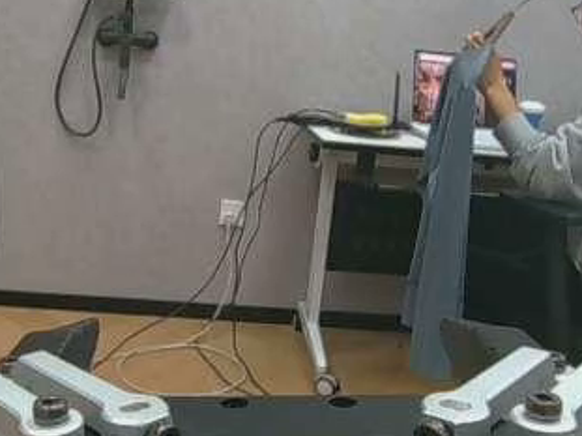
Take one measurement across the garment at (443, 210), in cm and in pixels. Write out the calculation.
Real size ≈ 9.3 cm
Edge pixels: (422, 208), (469, 214)
Apparent size = sqrt((469 - 422)^2 + (214 - 208)^2) = 47 px
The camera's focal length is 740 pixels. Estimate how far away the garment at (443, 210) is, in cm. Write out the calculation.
Depth = focal length * real size / apparent size = 740 * 9.3 / 47 = 146.4 cm
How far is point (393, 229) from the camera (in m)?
2.329
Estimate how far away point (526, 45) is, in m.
2.483
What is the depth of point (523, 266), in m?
1.732
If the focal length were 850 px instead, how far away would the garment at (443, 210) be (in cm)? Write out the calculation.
Depth = focal length * real size / apparent size = 850 * 9.3 / 47 = 168.2 cm
